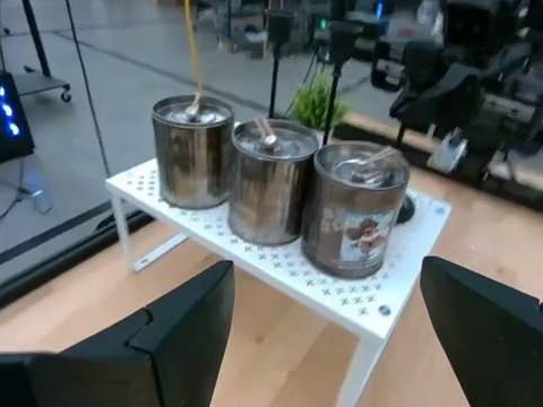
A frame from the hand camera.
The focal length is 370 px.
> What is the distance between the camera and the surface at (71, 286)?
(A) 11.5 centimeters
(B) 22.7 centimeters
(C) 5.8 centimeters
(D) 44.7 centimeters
D
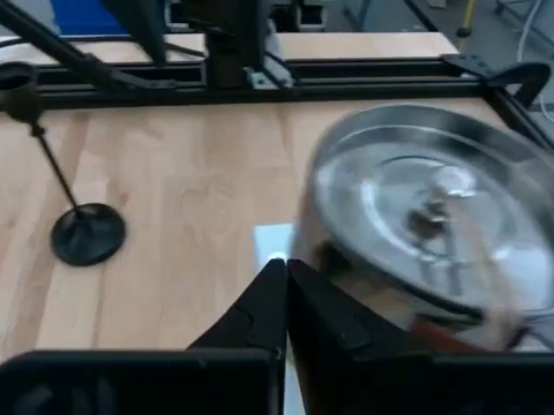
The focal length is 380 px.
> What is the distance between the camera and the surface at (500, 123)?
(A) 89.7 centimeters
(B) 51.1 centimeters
B
